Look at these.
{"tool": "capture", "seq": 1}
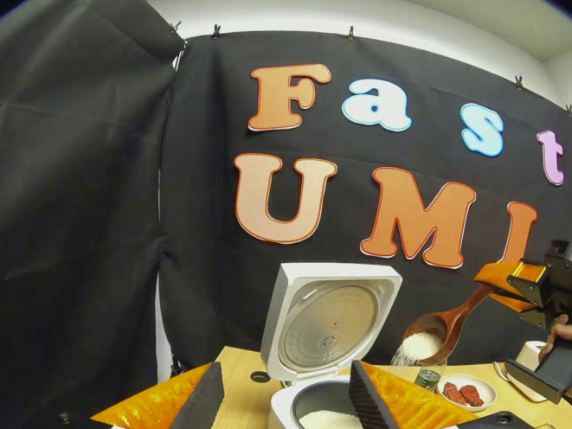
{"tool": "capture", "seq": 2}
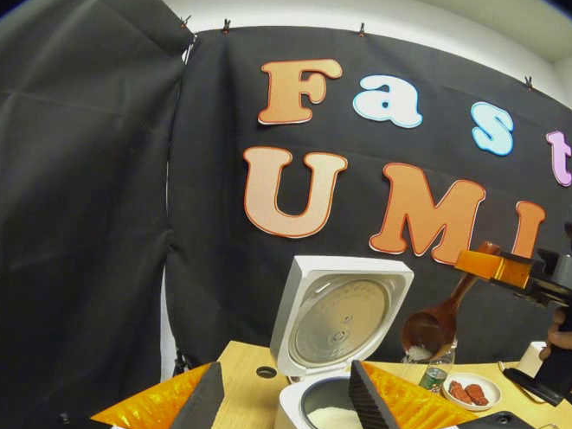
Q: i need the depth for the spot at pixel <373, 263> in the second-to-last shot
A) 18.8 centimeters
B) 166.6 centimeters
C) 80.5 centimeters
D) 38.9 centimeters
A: C
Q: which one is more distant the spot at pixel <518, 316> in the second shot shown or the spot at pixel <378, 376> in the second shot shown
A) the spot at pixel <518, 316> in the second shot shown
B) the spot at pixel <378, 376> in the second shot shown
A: A
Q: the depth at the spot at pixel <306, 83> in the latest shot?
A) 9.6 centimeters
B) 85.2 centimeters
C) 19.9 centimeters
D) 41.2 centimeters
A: B
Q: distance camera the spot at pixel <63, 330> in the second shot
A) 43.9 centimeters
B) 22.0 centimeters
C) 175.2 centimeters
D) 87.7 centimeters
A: A
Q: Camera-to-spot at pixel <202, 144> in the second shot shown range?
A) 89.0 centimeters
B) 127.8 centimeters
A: A
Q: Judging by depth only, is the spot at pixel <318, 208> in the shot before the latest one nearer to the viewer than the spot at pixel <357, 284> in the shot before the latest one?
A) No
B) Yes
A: A
